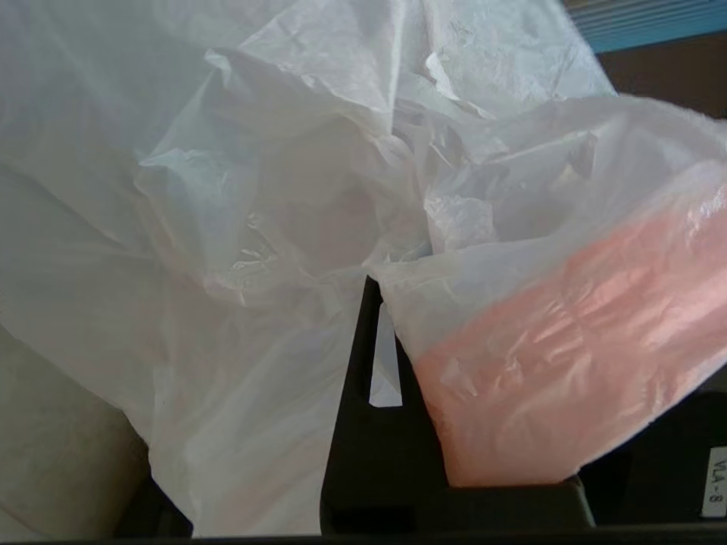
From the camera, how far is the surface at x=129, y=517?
22.9in
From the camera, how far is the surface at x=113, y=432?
23.3in
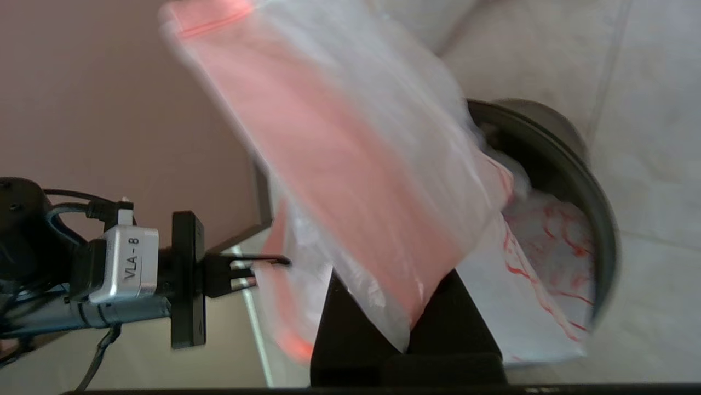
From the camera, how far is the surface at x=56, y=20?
18.9in
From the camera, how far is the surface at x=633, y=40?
16.1in
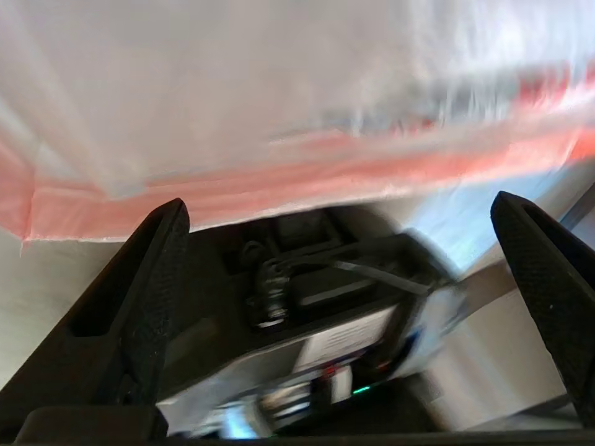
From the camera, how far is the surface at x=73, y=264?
18.8in
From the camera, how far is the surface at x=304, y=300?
14.5in
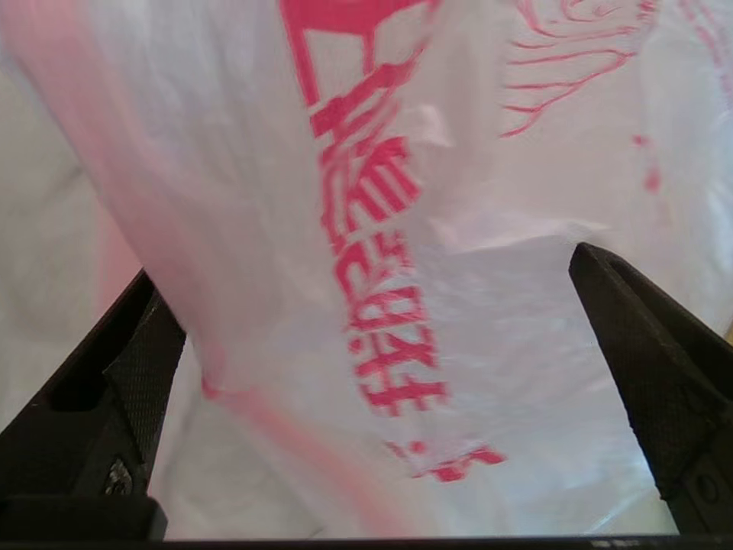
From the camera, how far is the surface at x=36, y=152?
8.6in
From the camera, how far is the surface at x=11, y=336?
8.5in
